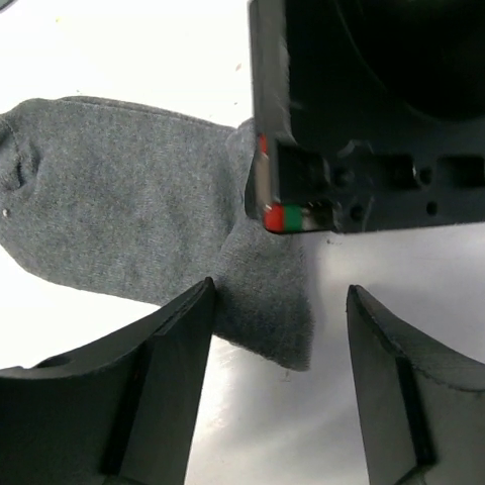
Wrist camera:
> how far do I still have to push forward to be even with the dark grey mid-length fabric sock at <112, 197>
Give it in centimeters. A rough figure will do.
5 centimeters
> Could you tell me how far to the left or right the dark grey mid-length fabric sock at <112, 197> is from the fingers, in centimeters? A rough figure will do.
left by 8 centimeters
